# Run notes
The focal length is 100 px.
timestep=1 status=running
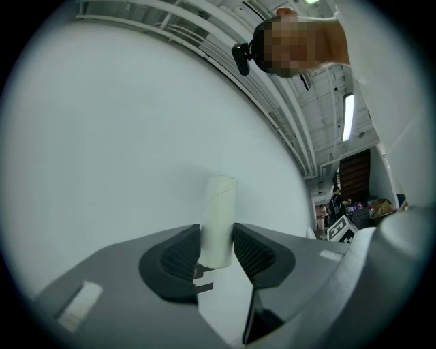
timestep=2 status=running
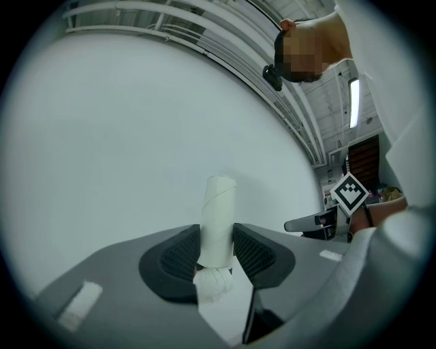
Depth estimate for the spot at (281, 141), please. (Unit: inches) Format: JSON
{"value_in": 40.8}
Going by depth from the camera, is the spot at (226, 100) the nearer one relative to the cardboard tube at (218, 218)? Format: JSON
{"value": false}
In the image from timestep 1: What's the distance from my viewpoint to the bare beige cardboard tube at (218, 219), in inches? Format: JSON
{"value_in": 4.4}
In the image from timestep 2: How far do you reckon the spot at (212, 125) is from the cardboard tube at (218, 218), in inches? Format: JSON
{"value_in": 17.6}
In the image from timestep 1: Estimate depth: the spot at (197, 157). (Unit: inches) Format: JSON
{"value_in": 14.6}
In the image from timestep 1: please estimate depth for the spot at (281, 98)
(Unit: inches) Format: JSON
{"value_in": 39.2}
